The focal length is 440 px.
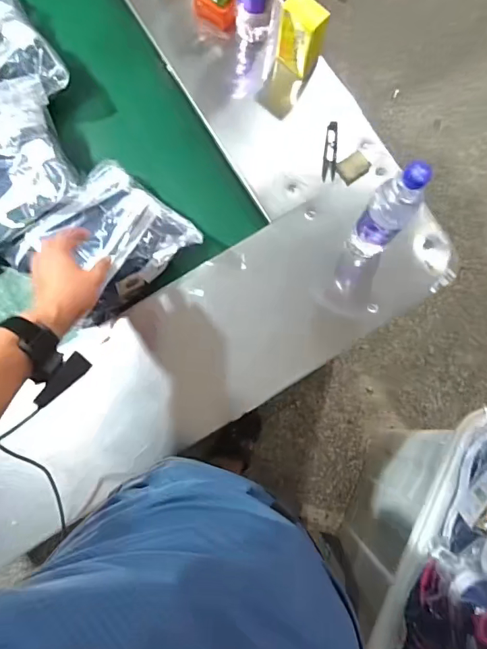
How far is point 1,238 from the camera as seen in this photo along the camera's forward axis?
27.78 inches

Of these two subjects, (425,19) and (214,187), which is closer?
(214,187)

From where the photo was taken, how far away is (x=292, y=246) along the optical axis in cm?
74.7

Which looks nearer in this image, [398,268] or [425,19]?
[398,268]

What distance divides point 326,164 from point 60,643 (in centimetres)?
73.9

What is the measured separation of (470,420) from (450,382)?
0.749 m

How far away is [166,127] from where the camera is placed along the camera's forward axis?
0.795 metres

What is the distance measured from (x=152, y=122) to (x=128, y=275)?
1.007 feet

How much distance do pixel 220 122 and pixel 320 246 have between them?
0.937ft

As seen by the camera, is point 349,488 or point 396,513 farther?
point 349,488

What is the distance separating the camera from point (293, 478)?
1.351 metres

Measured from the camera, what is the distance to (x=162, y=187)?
0.774 meters

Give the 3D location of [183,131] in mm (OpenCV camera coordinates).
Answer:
(-105, -339, 793)

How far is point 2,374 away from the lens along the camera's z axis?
43.0cm

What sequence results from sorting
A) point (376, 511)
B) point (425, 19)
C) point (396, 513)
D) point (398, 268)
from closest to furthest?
point (398, 268), point (396, 513), point (376, 511), point (425, 19)

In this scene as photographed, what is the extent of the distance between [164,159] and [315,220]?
283 mm

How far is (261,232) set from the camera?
75.1 cm

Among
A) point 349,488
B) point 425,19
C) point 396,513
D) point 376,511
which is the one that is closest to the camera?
point 396,513

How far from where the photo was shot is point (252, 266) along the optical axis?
0.740m

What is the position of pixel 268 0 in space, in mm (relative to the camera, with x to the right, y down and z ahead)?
(39, -513, 719)

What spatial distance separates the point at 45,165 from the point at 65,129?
0.161m

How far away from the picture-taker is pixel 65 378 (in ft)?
1.621

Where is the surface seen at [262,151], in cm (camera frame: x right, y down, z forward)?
(3.2, -30.0, 77.9)
